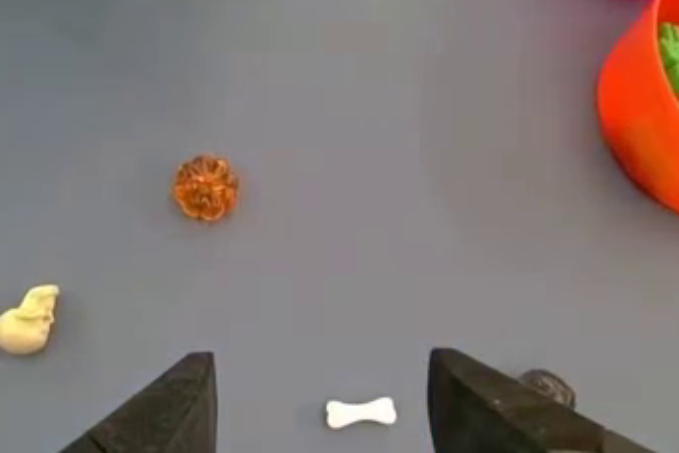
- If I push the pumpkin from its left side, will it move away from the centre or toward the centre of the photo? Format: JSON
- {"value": "toward the centre"}
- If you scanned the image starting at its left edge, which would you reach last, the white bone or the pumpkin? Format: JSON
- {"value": "the white bone"}
